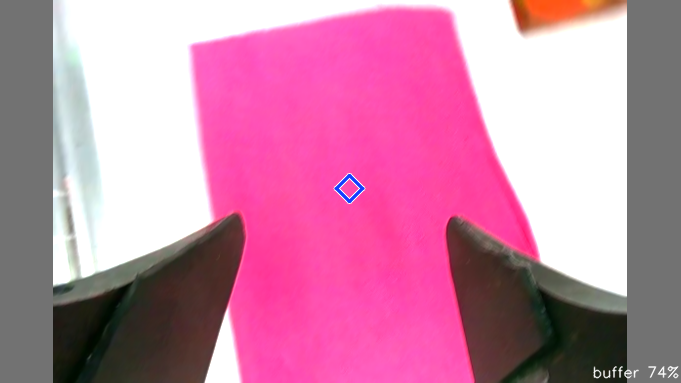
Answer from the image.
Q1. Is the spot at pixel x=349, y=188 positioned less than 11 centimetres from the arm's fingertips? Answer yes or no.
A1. No

